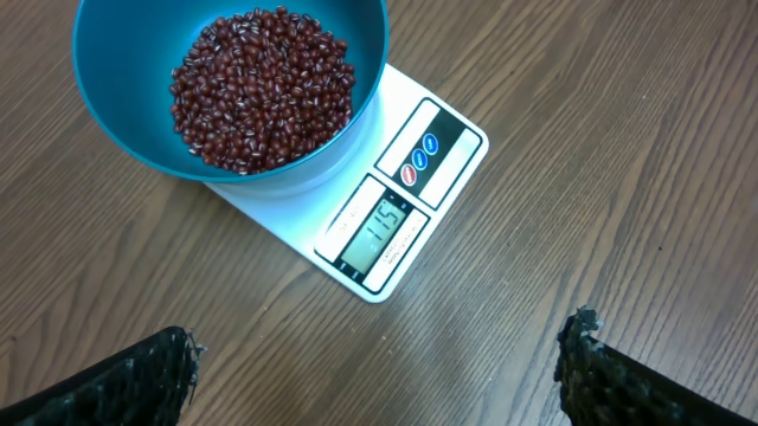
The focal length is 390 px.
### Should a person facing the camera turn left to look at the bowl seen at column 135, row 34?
no

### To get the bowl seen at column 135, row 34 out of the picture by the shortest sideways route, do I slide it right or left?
left

